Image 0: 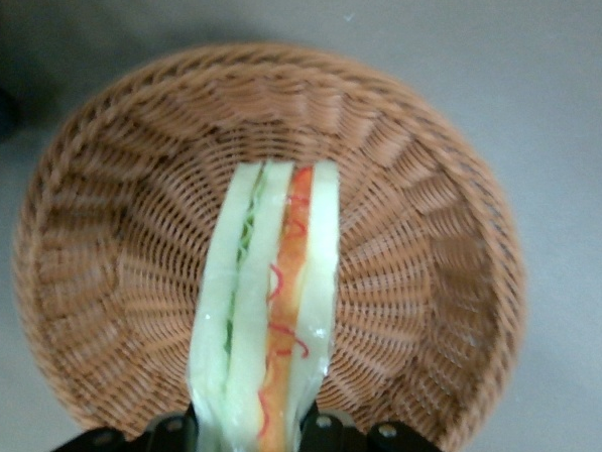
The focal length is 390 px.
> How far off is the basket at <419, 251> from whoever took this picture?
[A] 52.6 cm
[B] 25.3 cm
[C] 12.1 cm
[B]
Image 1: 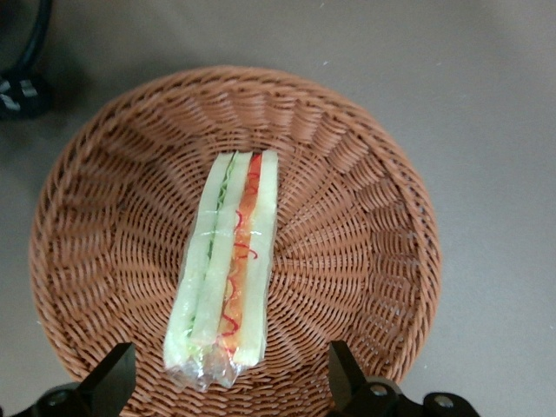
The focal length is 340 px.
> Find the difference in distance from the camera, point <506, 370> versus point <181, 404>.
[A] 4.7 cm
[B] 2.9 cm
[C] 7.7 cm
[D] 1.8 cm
[A]
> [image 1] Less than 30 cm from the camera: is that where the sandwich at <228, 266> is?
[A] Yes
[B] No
[A]
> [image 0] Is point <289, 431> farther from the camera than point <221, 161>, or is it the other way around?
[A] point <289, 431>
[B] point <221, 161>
[B]
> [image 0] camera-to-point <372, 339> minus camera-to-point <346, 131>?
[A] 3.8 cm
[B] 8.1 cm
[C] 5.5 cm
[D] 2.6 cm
[A]
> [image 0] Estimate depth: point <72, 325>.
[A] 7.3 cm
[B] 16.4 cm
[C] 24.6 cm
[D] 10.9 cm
[C]
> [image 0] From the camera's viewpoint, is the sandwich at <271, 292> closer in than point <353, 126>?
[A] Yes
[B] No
[A]
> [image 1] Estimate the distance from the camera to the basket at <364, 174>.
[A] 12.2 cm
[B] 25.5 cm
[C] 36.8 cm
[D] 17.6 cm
[B]
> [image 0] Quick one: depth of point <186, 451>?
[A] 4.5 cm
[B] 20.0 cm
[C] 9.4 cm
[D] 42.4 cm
[C]
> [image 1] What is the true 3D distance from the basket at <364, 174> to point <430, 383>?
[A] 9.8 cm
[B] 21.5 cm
[B]
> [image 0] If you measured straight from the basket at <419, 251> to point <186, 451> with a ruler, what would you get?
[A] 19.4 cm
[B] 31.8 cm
[A]
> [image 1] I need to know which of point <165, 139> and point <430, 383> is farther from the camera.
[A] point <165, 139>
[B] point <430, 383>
[B]
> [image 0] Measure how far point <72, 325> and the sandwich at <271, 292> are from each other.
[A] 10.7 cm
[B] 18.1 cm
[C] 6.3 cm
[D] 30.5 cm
[B]
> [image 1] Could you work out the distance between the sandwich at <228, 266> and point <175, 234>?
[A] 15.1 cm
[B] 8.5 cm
[B]
